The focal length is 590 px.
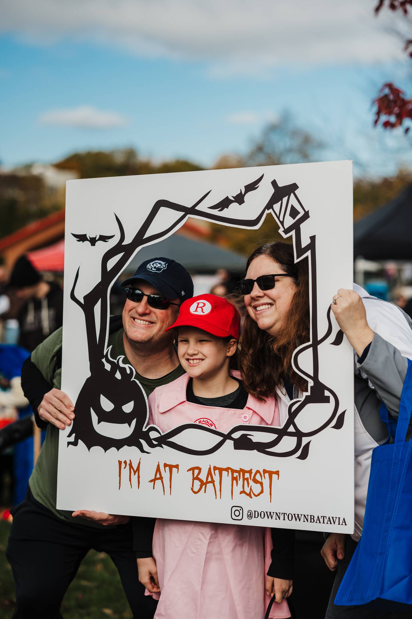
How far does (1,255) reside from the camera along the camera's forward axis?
3403cm

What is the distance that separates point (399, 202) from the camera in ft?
22.4

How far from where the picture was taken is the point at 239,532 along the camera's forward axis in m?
2.12

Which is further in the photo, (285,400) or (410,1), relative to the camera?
(410,1)

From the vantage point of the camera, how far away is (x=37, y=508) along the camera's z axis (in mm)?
2500

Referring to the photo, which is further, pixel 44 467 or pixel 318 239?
pixel 44 467

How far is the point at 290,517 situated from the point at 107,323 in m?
0.96

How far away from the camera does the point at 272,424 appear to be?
6.66 feet

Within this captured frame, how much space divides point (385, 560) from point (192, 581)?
70 centimetres

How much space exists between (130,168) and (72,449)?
47937 mm

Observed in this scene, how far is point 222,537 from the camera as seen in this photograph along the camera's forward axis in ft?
6.90

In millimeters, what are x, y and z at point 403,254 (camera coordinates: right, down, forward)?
(2199, -614, 6629)

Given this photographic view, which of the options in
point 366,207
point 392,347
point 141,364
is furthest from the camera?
point 366,207

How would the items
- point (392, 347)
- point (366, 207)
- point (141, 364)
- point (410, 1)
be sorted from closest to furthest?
point (392, 347) < point (141, 364) < point (410, 1) < point (366, 207)

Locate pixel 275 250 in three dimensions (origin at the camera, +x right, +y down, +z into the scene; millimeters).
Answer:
(242, -205, 2057)

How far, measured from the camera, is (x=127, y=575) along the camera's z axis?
2.46 m

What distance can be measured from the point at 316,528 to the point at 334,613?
1.29 ft

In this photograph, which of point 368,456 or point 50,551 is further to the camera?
point 50,551

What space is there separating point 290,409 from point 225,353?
1.08 ft

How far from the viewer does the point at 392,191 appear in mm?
23469

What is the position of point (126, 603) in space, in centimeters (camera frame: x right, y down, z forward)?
(-50, 183, 370)

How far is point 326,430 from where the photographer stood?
193 cm

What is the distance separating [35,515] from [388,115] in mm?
3158
